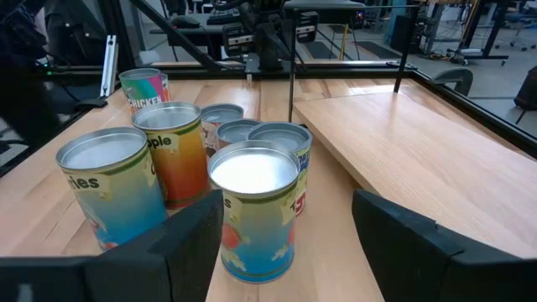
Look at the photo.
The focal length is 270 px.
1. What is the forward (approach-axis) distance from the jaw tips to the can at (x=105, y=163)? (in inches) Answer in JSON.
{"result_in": 4.1}
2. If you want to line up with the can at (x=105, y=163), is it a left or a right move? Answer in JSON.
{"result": "left"}
